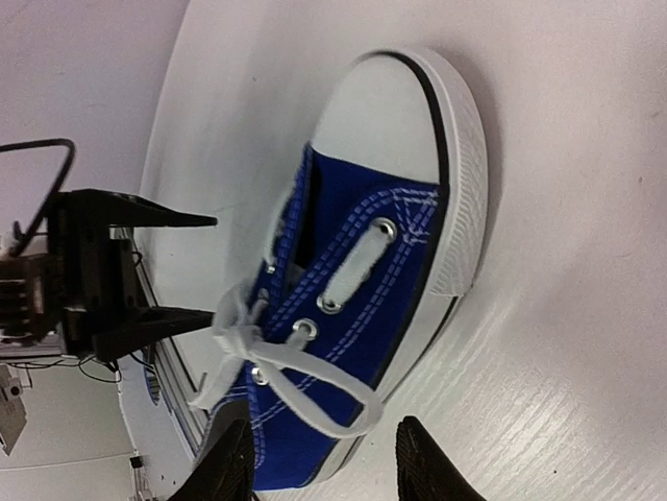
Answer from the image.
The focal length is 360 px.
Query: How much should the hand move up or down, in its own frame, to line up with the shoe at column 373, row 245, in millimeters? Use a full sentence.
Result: The up/down move of the end effector in its own frame that lines it up with the shoe at column 373, row 245 is 34 millimeters up.
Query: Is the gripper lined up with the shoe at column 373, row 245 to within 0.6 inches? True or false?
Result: false
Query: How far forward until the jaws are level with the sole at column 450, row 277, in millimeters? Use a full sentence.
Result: For the fingertips to be even with the sole at column 450, row 277, the arm must advance 48 millimeters.
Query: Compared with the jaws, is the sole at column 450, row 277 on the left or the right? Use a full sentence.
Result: For alignment with the sole at column 450, row 277, the direction of travel is right.
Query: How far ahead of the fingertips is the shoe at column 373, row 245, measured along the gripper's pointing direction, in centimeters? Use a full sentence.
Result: The fingertips would draw even with the shoe at column 373, row 245 after a forward move of 5.1 centimeters.
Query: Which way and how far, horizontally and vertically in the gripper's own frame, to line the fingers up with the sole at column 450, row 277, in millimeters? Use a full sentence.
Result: Aligning the claw with the sole at column 450, row 277 in the tool frame takes 44 millimeters right and 23 millimeters up.
